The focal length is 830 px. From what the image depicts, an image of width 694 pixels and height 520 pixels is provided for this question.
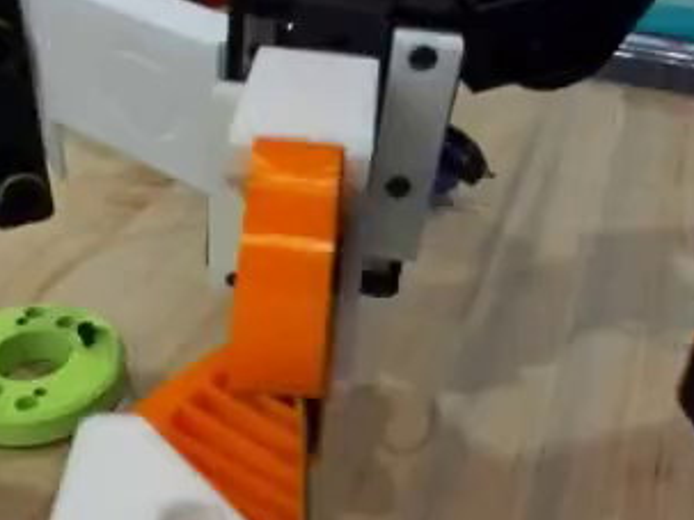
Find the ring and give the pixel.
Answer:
(28, 369)

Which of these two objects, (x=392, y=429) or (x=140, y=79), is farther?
(x=392, y=429)

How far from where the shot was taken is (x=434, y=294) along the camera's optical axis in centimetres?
49.4

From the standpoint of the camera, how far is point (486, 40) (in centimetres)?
31.3

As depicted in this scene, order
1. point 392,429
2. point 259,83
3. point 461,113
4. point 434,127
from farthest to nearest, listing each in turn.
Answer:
point 461,113 → point 392,429 → point 434,127 → point 259,83

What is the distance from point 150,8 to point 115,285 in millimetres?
245

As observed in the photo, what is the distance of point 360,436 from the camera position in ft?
1.286

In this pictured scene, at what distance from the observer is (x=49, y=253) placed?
50.6cm

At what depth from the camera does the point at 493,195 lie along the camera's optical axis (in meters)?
0.598

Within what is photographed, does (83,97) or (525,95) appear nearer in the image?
(83,97)

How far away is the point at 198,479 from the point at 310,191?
5.9cm

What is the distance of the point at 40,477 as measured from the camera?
35.7cm

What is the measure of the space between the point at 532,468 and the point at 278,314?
0.261 m

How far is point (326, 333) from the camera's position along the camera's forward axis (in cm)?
15.7

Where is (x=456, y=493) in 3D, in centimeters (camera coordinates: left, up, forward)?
(-4.9, -10.3, 36.6)

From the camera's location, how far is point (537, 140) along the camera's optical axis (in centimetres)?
67.8

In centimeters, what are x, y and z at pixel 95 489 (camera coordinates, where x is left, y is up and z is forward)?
(4.1, -3.7, 13.0)

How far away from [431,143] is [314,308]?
3.67 inches
